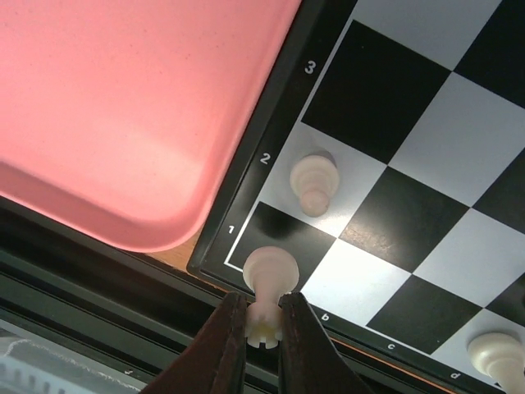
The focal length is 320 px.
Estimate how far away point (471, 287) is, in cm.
11.8
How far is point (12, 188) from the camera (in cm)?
13.5
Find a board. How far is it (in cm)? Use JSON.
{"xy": [405, 89], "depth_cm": 9.3}
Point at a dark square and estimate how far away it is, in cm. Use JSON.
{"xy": [378, 86], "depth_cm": 9.4}
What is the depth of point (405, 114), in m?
0.096
